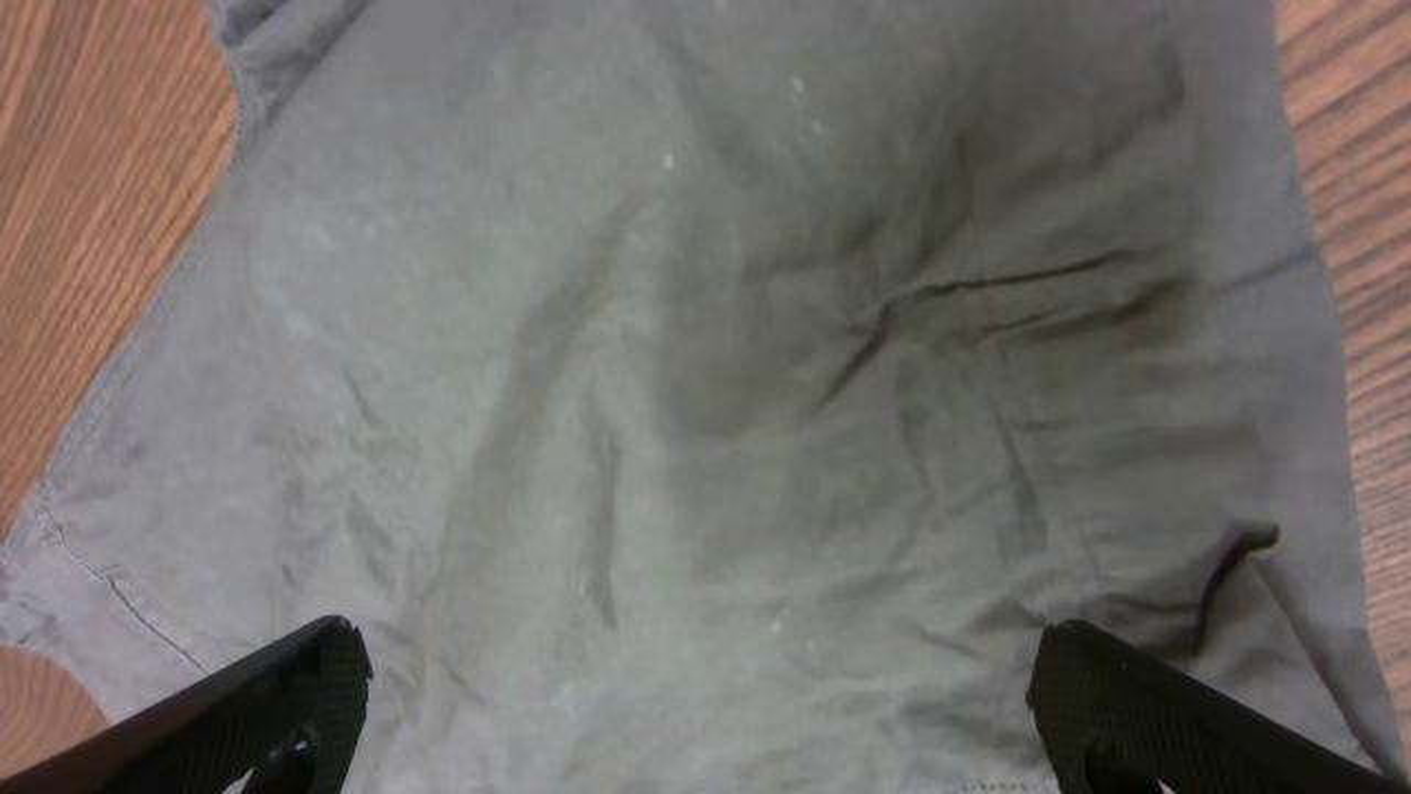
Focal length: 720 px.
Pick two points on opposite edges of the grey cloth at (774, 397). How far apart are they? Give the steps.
Real size: about 41.7 cm
Edges: (89, 397), (1341, 397)
Apparent size = 1341 - 89 = 1252 px
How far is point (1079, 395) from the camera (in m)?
0.180
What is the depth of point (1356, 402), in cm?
16.4
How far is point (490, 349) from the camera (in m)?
0.226
